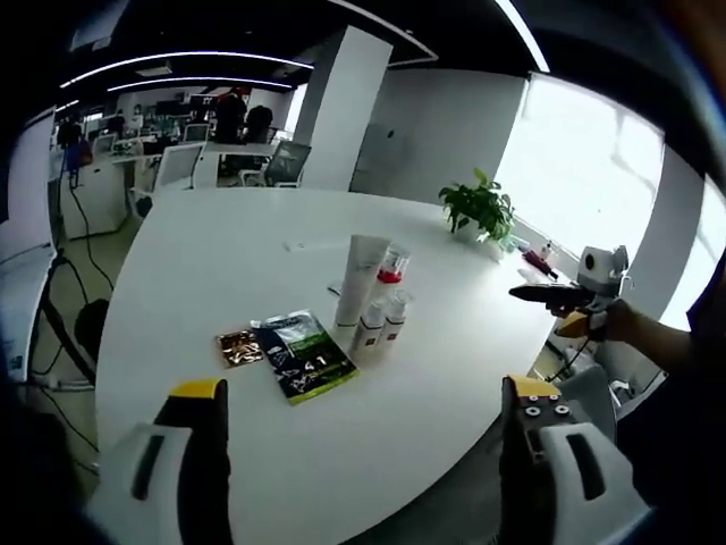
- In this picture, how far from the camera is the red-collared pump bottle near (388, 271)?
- 36.0 centimeters.
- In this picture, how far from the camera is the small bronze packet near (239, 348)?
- 31.2 centimeters.
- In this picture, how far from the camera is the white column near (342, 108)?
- 242.3 centimeters.
